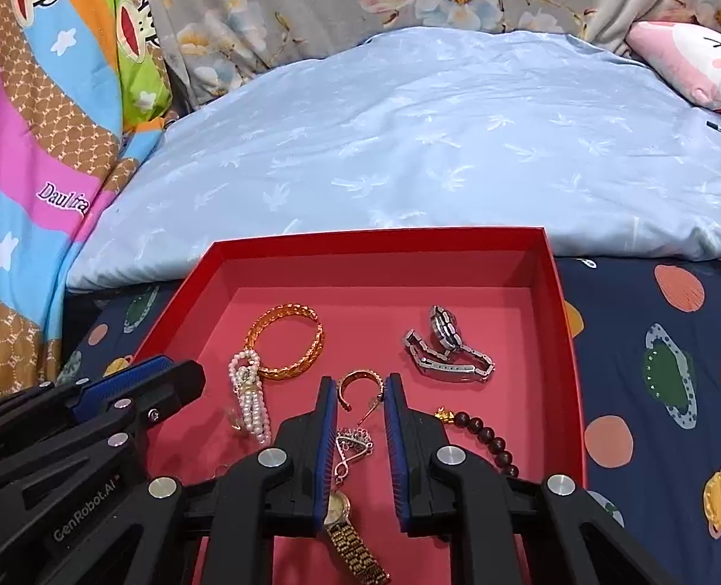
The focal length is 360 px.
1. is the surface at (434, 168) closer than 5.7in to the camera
No.
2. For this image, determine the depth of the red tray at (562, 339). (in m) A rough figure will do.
Approximately 0.15m.
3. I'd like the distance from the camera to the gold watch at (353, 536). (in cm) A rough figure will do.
Around 13cm.
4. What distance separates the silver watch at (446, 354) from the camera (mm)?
Somewhere near 192mm.
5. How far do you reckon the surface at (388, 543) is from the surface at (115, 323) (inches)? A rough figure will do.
~13in
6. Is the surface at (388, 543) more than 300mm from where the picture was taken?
No.
